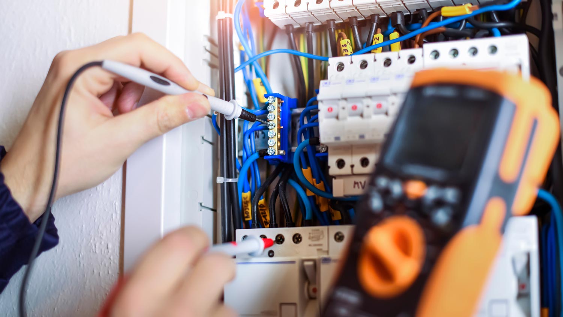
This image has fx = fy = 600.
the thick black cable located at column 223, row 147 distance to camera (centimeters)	47
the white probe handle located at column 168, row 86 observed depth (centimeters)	41
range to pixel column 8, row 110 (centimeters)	50
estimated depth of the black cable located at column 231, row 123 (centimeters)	47
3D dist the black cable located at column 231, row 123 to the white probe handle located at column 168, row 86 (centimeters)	7
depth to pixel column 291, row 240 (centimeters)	44
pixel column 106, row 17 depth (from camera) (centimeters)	48
